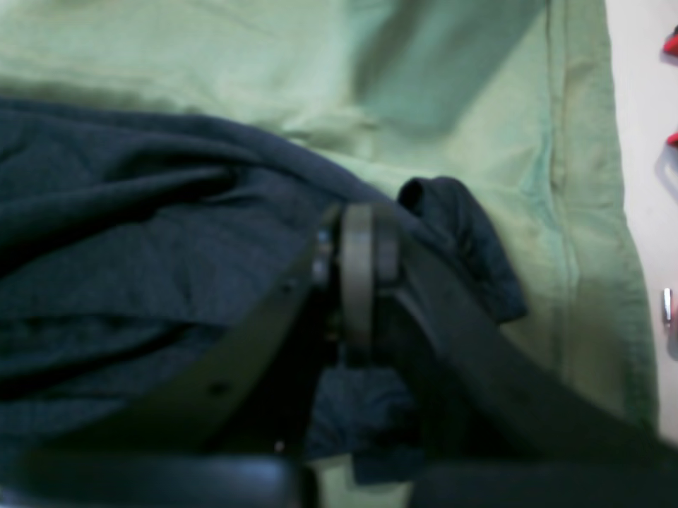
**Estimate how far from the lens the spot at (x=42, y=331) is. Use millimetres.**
~159 mm

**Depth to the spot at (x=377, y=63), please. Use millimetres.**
~203 mm

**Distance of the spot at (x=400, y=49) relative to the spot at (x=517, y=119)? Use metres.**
~0.077 m

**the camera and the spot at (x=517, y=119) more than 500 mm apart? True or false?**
false

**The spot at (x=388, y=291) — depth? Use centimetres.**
~8.8 cm

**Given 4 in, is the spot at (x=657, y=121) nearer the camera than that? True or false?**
false

